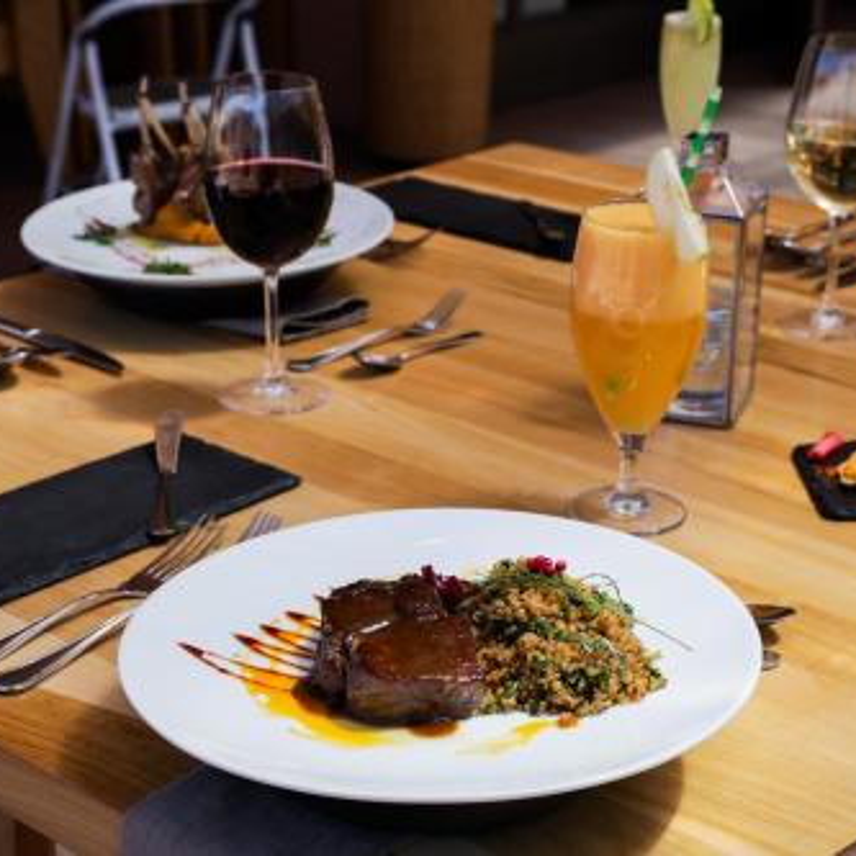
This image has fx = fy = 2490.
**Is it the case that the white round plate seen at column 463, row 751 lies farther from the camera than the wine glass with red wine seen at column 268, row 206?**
No

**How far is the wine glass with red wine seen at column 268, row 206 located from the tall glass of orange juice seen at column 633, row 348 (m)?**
0.28 m or so.

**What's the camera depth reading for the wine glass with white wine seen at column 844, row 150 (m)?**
1.71 m, roughly.

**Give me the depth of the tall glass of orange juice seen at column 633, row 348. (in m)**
Estimated at 1.36 m.

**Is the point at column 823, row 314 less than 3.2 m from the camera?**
Yes

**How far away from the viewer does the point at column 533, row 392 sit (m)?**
Somewhere near 1.59 m.

